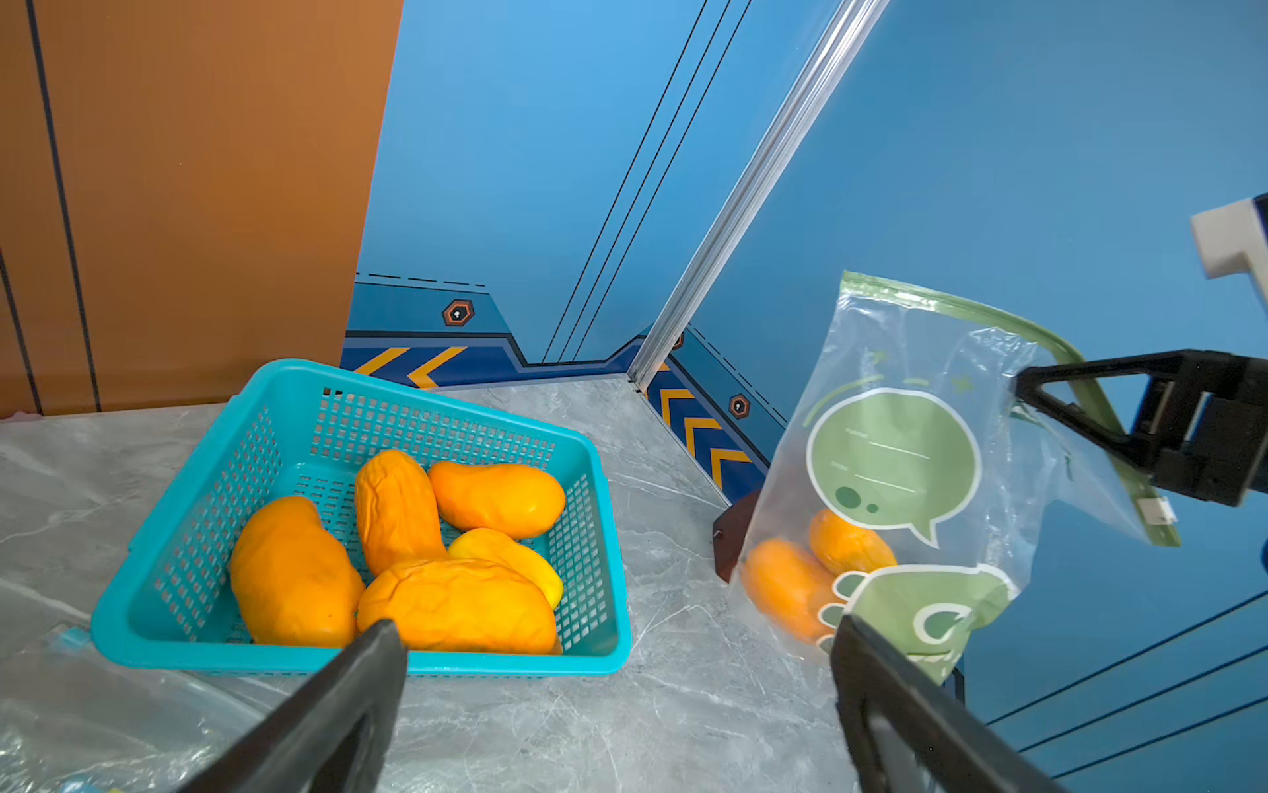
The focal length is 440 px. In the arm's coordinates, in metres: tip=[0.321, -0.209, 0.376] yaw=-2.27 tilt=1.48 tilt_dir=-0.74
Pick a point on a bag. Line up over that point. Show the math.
Bag: pixel (893, 467)
Where the gripper would land: below the image
Gap right in the image: about 0.231 m
Gap up in the image: about 0.188 m
Image right, in the arm's axes = (cos(yaw), sin(yaw)) = (cos(-2.27), sin(-2.27)) = (-0.644, -0.765)
Image up, in the arm's axes = (-sin(yaw), cos(yaw)) = (0.765, -0.644)
Move = gap right * image right + gap up * image up = 0.231 * (-0.644, -0.765) + 0.188 * (0.765, -0.644) = (-0.005, -0.298) m
New position = tip + move = (0.321, -0.209) + (-0.005, -0.298) = (0.316, -0.507) m
Distance to move = sqrt((-0.005)^2 + (-0.298)^2) = 0.298 m
Lined up before moving (within 0.02 m)? 0.298 >= 0.02, so no
